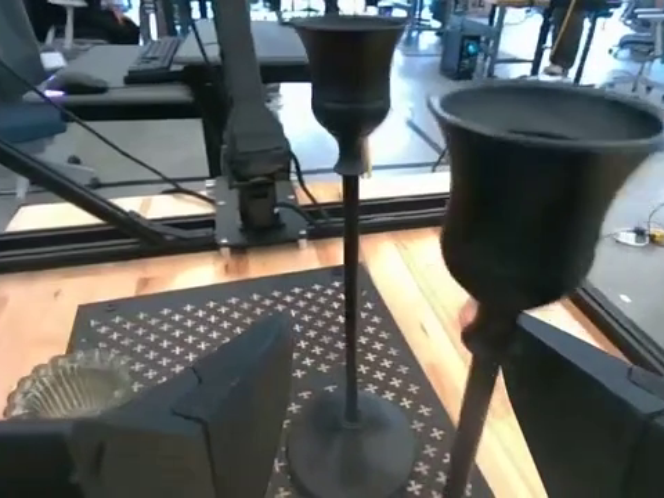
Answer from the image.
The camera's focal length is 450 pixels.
[request] Okay, pixel (486, 429) versus pixel (559, 216): which one's closer to the camera? Format: JSON
[reply] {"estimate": "pixel (559, 216)"}
[request] Tell me: pixel (619, 215) or pixel (334, 357), which is nearer the camera? Format: JSON
[reply] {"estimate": "pixel (334, 357)"}
[request] camera to pixel (390, 132) distance pls
Report lengths in meters. A rough figure will do. Format: JSON
[reply] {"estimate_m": 3.37}
[request] Of pixel (444, 414) and pixel (541, 162), which has the smaller depth? Format: JSON
[reply] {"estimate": "pixel (541, 162)"}
[request] Next, the distance between pixel (619, 215) and pixel (390, 132). Report lengths in meters. A rough figure will do. Format: JSON
[reply] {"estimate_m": 1.65}
[request] Pixel (444, 414) from pixel (559, 216), distance? Report lengths in meters. A rough figure will do. Format: JSON
[reply] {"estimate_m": 0.22}
